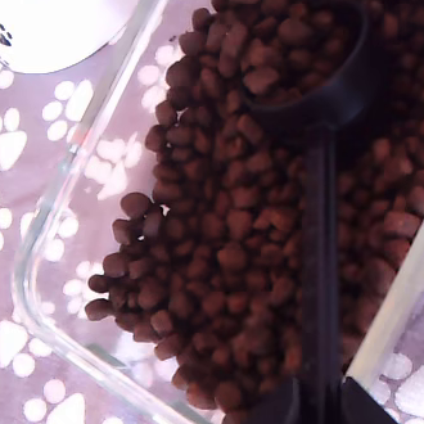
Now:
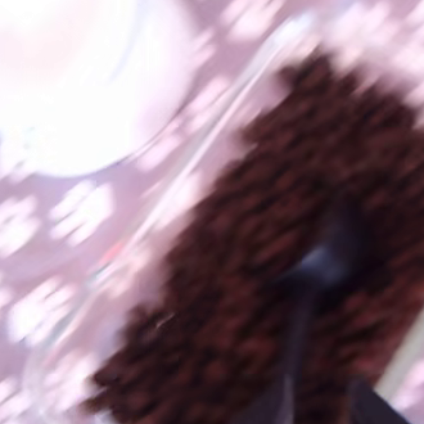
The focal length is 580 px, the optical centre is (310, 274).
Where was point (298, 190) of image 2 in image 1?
[297, 23]
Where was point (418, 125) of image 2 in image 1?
out of view
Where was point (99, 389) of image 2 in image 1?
[102, 291]
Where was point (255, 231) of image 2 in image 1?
[251, 83]
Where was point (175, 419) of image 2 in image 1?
[190, 314]
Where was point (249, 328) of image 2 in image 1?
[260, 201]
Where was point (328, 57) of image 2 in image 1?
out of view
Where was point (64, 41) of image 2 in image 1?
out of view
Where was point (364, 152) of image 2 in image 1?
out of view
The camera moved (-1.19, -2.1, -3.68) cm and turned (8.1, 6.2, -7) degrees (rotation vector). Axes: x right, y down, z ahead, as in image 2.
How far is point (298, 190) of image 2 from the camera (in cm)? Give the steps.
In image 1: (297, 23)
Lens distortion: small
Without the rotation = (297, 23) rotated by (-8.1, -6.2, 7) degrees = (261, 111)
Shift in y = 111 - 190 = -79 px
Pixels from centre = 111 - 274 = -163 px
Depth = (focal length * move down - pixels from centre * move ahead) / shift = (580 * (-2.1) - (-163) * (-3.68)) / (-79) = (-1218 - 599.84) / (-79) = -1817.84 / (-79) = 23.0 cm
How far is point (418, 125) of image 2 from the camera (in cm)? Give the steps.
In image 1: out of view, so can't triangulate
Estimated depth ~ 23.0 cm
